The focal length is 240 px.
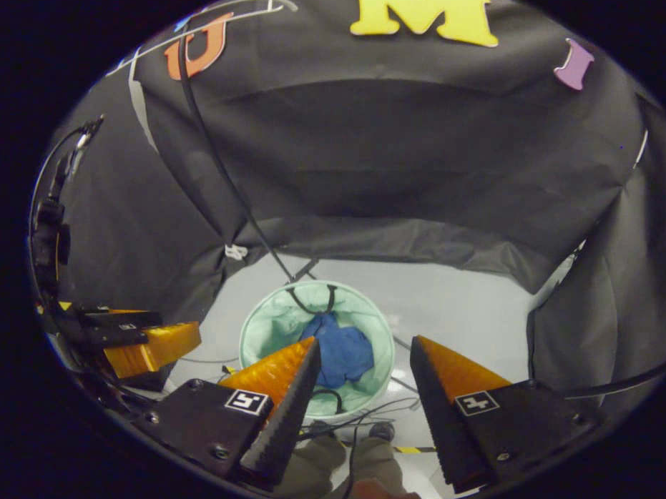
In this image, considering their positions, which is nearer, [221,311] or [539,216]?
[539,216]

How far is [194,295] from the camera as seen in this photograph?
1.096 metres

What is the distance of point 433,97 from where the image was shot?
1.357 feet

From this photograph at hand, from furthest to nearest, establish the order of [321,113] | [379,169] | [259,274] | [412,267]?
[259,274] → [412,267] → [379,169] → [321,113]

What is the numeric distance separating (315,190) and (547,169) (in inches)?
31.81

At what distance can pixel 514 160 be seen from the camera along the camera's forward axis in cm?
47.4

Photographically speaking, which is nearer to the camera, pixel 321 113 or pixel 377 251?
pixel 321 113

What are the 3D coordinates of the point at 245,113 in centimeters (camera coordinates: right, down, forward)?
(-27.3, -44.1, 52.2)

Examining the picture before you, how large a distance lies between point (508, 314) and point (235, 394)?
1.078 meters

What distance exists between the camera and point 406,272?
1007mm

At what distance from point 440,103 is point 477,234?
0.657m

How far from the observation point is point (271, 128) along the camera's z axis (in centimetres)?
57.5

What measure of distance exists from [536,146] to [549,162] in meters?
0.084

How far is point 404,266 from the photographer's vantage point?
1030mm

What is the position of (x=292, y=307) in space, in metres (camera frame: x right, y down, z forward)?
(-0.107, 0.167, 0.564)

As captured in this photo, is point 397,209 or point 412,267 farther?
point 412,267

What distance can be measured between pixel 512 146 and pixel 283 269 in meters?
1.080

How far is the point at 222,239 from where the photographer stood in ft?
3.927

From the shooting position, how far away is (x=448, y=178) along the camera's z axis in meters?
0.631

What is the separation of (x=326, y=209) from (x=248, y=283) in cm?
67.2

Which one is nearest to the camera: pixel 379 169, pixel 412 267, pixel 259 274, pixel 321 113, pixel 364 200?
pixel 321 113

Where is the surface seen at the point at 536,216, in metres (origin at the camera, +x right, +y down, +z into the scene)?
(0.757, -0.147, 0.605)

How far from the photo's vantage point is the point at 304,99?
18.92 inches
